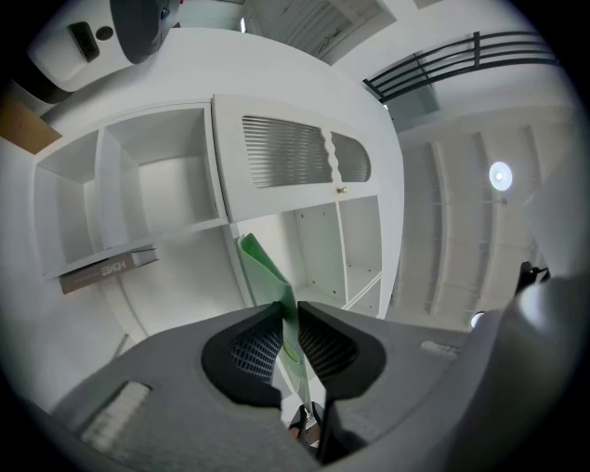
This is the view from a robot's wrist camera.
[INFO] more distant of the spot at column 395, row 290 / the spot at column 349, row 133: the spot at column 395, row 290
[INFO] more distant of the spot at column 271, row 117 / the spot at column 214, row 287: the spot at column 214, row 287
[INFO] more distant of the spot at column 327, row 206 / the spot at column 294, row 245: the spot at column 294, row 245
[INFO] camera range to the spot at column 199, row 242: 0.437 m
